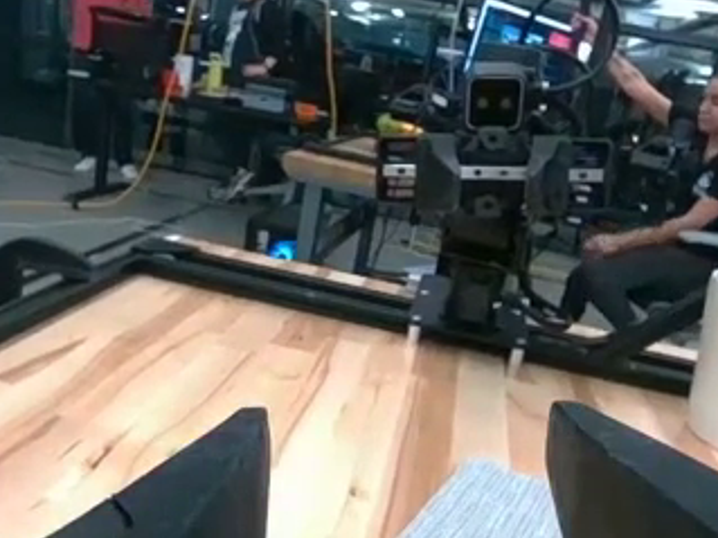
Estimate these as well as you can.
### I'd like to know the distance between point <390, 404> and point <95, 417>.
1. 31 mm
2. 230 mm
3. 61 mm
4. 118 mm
2. 230 mm

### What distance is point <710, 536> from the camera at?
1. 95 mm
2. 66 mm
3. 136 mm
2. 66 mm

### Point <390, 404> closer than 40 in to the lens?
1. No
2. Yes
2. Yes

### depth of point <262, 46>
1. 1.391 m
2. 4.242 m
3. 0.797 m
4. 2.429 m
2. 4.242 m

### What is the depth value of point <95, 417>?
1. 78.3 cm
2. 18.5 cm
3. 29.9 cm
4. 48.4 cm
4. 48.4 cm

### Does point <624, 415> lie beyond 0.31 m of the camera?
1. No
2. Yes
2. Yes

